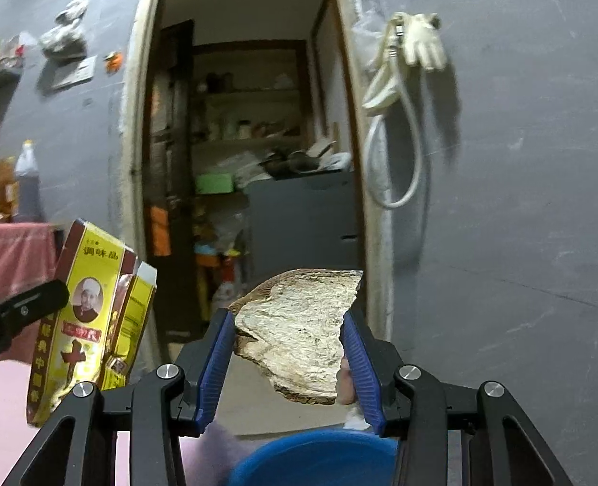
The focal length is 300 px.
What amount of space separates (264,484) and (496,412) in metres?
0.445

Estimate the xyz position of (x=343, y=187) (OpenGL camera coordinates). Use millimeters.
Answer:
(186, 230, -1205)

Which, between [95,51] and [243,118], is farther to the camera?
[243,118]

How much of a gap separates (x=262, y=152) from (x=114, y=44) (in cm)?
139.0

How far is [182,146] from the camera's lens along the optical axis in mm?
1497

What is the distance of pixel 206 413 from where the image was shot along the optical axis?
67 millimetres

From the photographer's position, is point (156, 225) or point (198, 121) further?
point (198, 121)

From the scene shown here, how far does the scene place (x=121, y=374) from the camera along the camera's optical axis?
0.151 metres

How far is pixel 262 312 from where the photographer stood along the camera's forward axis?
12.4cm

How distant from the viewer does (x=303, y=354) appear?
0.111 m

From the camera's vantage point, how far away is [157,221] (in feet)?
4.897

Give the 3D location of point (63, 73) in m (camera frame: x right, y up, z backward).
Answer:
(-0.771, 0.561, -0.613)

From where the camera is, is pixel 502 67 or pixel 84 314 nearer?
pixel 84 314

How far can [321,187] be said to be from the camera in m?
1.184

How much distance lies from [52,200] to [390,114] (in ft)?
3.439

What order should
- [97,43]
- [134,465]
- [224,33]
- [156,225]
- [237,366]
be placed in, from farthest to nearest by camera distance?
[224,33], [156,225], [237,366], [97,43], [134,465]

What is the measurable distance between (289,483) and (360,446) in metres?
0.140

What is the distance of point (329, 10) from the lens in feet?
4.595

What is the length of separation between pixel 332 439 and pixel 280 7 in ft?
7.182

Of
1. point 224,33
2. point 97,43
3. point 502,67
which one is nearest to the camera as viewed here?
point 502,67

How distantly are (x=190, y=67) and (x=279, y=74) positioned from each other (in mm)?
739

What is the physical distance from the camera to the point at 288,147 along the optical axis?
204.5 centimetres

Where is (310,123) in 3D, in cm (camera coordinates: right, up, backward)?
(8.8, 84.8, -197.2)
